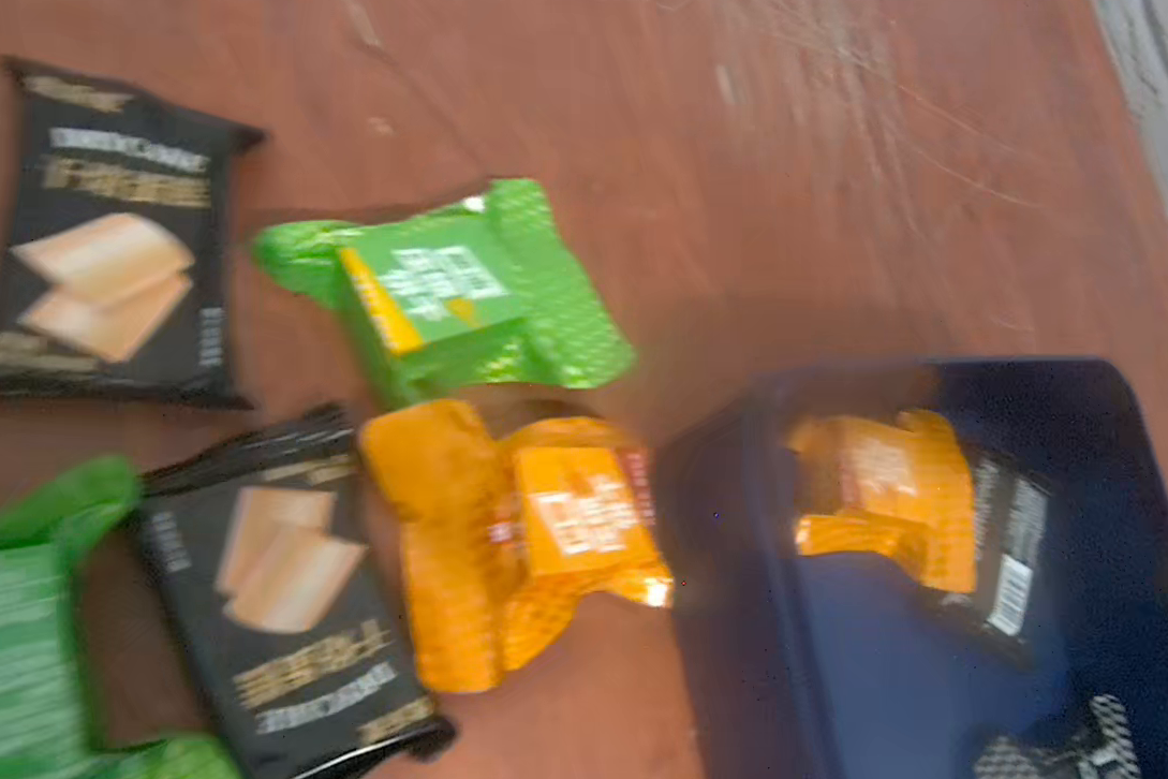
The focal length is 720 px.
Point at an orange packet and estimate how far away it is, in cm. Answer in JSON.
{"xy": [884, 475], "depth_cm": 25.5}
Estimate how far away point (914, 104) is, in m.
0.36
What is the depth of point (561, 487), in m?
0.19
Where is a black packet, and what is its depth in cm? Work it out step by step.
Pixel: (112, 296)
Edge pixels: (105, 397), (121, 82)
Size in pixels = sqrt((121 - 105)^2 + (397 - 82)^2) = 315 px
Physical size: about 7.2 cm
Distance from the camera = focal length * physical size / size in pixels = 720 * 7.2 / 315 = 16.5 cm
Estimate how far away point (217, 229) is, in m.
0.17
